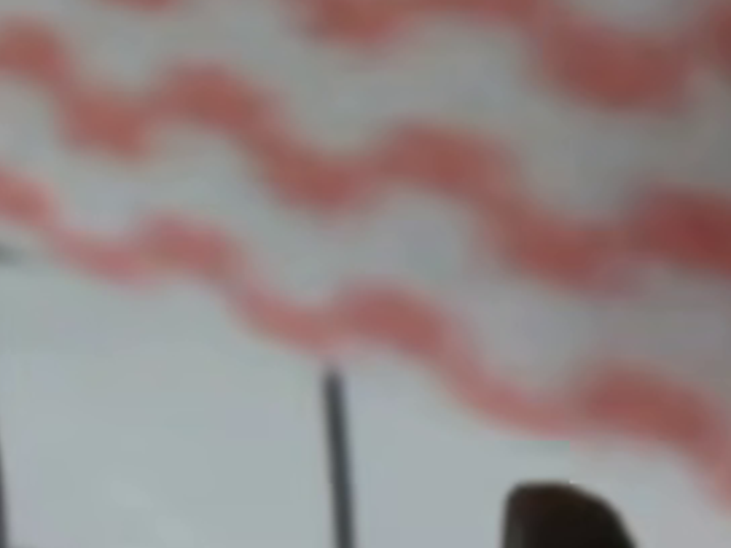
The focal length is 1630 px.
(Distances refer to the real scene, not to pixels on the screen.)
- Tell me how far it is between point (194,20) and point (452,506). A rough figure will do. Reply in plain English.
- Measured in 3D, the distance from point (194,20) to point (452,506) is 6 centimetres.
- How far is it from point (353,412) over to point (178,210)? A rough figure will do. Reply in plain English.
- The real-world distance between point (353,412) and point (178,210) is approximately 3 centimetres.
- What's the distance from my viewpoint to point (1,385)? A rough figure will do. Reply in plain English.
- From where the picture was taken, point (1,385) is about 19 centimetres away.
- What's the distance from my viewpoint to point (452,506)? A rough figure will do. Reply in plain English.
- Looking through the camera, point (452,506) is about 17 centimetres away.
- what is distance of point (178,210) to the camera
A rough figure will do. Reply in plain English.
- Relative to the camera, point (178,210) sits at a depth of 17 centimetres.
